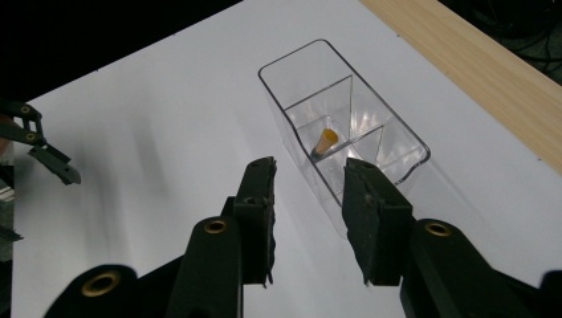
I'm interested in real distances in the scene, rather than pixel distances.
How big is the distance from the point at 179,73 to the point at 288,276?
300 millimetres

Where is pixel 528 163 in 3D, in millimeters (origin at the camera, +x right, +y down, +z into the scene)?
(222, 4, 257)

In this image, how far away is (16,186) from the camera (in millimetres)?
351

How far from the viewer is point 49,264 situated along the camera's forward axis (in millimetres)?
296

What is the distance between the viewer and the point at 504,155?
264mm

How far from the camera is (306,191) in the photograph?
0.925 ft

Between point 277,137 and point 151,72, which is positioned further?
point 151,72

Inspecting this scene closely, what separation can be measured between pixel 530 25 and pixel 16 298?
173.4 centimetres

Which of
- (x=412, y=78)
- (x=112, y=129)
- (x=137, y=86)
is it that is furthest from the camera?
(x=137, y=86)

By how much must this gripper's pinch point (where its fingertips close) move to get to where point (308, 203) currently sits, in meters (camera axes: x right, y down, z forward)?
(0.017, 0.036, 0.163)

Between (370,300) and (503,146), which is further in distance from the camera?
(503,146)

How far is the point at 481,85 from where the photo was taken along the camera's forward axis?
0.329m

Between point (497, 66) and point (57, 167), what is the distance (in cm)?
46.1

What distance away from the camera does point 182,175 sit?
0.317 meters

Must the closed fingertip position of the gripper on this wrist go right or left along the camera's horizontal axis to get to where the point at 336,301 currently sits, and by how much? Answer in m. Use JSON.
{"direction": "right", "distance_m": 0.036}

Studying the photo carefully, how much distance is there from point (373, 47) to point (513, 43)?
1.313m

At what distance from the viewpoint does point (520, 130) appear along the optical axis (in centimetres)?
29.7

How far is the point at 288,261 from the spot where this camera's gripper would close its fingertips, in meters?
0.164

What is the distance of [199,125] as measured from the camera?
1.134 feet

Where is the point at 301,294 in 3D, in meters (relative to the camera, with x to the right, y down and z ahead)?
(0.017, 0.113, 0.239)

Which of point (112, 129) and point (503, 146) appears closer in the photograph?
point (503, 146)

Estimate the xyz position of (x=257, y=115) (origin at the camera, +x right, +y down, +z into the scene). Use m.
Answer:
(-0.027, -0.050, 0.336)

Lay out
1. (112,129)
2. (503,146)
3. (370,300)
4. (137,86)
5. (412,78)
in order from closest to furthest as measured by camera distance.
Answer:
(370,300)
(503,146)
(412,78)
(112,129)
(137,86)

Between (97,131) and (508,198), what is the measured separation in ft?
1.493

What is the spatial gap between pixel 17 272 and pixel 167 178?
0.582 ft

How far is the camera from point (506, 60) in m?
0.338

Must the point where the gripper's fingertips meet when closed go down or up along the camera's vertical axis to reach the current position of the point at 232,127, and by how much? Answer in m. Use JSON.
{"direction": "up", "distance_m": 0.043}
